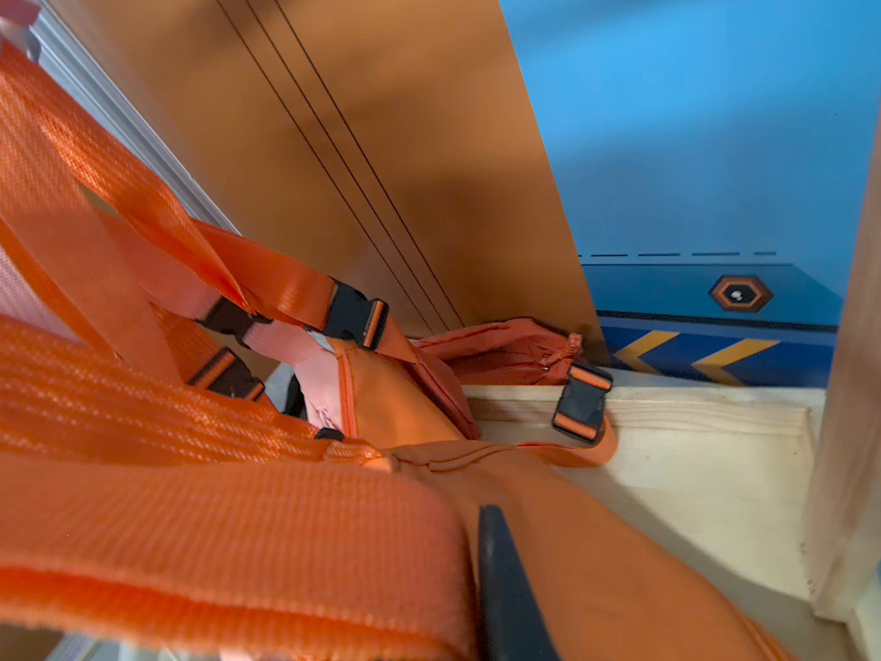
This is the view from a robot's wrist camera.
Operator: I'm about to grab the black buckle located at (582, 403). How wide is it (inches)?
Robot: Approx. 1.6 in.
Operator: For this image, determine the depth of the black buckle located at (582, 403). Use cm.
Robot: Approx. 40.6 cm.
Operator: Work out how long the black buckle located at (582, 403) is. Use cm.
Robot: Approx. 6.5 cm.
